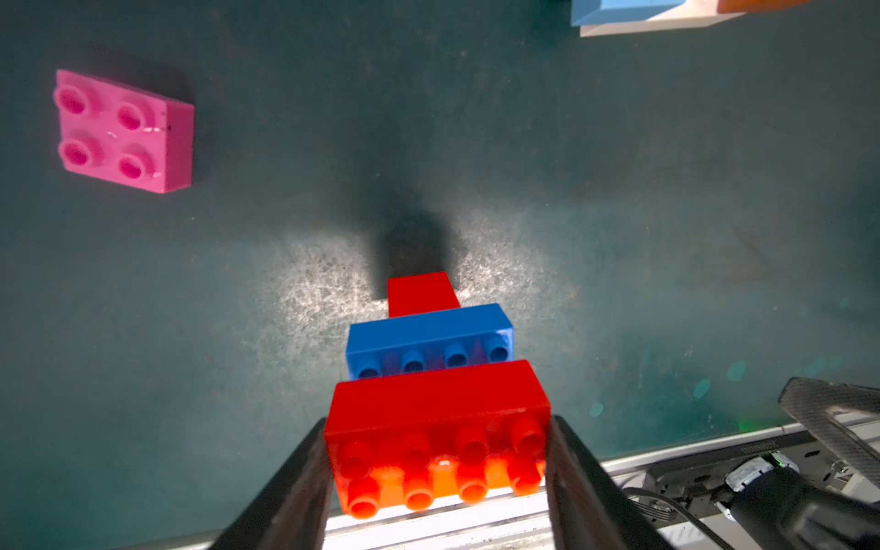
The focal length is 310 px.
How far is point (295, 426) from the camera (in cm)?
18.4
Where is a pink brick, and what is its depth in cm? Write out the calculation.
Position in the image: (126, 129)
Endpoints: (111, 181), (133, 88)
Apparent size = √((133 - 111)² + (181 - 88)²) = 96 px
Actual size ≈ 3.4 cm
Distance from the camera = focal length × actual size / apparent size = 310 × 3.4 / 96 = 11.0 cm
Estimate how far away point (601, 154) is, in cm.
15.4
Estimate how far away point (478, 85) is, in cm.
13.6
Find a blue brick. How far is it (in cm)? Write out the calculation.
Position in the image: (459, 337)
Endpoints: (346, 351), (513, 330)
Apparent size = √((513 - 346)² + (351 - 330)²) = 168 px
Actual size ≈ 5.5 cm
Distance from the camera = focal length × actual size / apparent size = 310 × 5.5 / 168 = 10.1 cm
